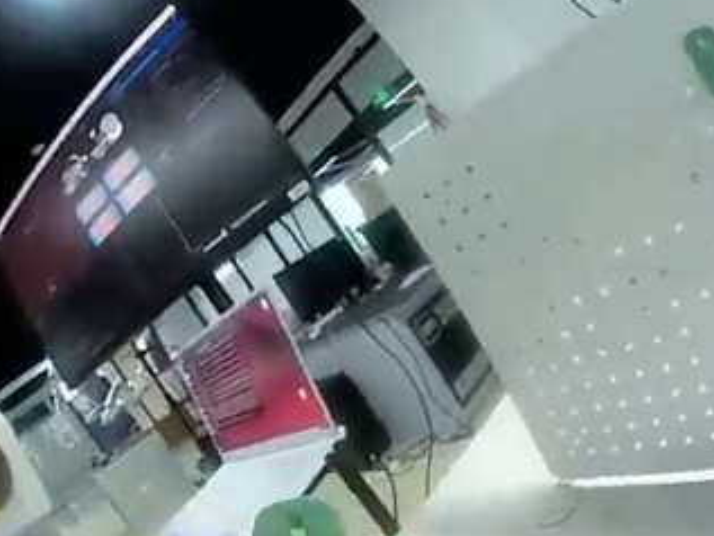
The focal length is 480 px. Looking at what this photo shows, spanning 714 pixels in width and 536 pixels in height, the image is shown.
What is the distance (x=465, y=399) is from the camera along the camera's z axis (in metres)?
2.566

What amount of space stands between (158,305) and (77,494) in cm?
590.4

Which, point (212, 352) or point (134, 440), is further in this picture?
point (134, 440)

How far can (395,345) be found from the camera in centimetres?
253.9

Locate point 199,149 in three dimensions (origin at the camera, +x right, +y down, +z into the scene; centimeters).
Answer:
(-20.9, -16.6, 61.1)

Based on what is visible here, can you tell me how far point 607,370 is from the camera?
0.355 meters

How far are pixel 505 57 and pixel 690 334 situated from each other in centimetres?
261.4

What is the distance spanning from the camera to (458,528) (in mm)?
486

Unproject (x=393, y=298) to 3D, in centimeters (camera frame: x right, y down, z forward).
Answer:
(20.6, 17.0, 270.3)

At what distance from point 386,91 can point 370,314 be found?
218.2 cm

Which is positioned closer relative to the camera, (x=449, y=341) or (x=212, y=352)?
(x=212, y=352)

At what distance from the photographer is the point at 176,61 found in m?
0.595

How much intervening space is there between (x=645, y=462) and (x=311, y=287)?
275.1cm

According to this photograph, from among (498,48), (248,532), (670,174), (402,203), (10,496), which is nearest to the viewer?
(10,496)

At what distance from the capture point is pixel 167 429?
165.64 inches

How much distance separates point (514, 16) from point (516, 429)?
99.28 inches

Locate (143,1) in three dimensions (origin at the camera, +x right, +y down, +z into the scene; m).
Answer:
(-1.067, -1.477, 2.074)

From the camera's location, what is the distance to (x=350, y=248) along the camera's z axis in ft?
10.809

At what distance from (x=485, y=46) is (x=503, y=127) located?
8.484 feet

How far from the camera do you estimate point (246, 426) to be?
797mm

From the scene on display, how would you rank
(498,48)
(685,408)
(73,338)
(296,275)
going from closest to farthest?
1. (685,408)
2. (73,338)
3. (498,48)
4. (296,275)

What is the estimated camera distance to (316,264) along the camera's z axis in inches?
122.88

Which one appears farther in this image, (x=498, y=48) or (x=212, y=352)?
(x=498, y=48)
